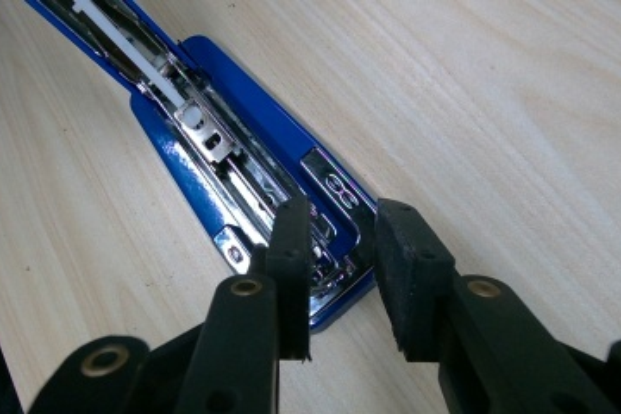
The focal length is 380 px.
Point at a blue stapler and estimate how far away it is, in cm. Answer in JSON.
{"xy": [244, 159], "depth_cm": 14.2}
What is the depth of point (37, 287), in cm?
17.1
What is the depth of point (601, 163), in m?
0.130
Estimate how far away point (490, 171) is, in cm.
13.7
